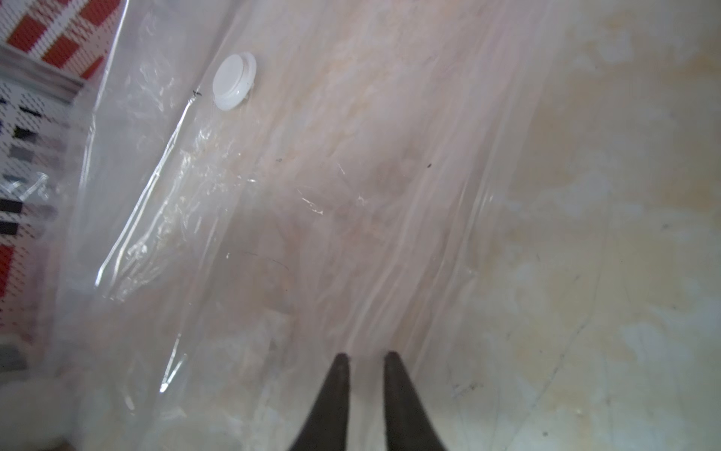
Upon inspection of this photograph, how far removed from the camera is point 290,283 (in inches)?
6.94

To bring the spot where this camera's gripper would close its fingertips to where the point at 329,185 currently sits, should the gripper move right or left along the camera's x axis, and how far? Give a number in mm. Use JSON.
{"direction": "left", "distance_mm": 24}

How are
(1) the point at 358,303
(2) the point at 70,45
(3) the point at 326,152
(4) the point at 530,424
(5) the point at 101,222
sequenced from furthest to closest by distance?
1. (2) the point at 70,45
2. (5) the point at 101,222
3. (3) the point at 326,152
4. (1) the point at 358,303
5. (4) the point at 530,424

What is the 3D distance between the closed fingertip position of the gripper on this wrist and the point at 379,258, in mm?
66

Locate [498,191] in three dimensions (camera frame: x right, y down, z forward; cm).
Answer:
(7.2, -1.6, 13.4)

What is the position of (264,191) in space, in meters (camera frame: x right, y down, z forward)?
(-0.079, -0.023, 0.201)

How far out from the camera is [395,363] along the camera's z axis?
8.5cm

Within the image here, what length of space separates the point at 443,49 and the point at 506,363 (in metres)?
0.172

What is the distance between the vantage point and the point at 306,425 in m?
0.063

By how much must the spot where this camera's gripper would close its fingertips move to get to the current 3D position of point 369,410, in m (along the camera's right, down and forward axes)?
(0.003, 0.048, 0.046)

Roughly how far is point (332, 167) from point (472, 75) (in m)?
0.102

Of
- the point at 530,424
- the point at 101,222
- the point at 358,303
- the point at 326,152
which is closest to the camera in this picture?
the point at 530,424

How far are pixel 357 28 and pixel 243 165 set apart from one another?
0.449ft

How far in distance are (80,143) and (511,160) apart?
1.828ft

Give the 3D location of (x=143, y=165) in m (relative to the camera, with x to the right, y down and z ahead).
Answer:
(-0.250, -0.061, 0.286)

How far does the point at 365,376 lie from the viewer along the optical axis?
0.146 metres

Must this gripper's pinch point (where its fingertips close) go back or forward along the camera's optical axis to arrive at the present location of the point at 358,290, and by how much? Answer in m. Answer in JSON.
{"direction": "forward", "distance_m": 0.060}

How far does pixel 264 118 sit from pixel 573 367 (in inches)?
9.92

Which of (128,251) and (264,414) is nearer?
(264,414)

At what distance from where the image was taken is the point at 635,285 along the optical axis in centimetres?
10.7

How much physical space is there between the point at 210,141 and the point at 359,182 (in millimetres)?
169

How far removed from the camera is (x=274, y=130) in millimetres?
209

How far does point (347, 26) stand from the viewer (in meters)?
0.196

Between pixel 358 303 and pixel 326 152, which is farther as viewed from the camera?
pixel 326 152

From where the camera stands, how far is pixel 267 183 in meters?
0.202

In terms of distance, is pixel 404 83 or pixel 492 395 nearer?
pixel 492 395

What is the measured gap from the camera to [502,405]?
118 millimetres
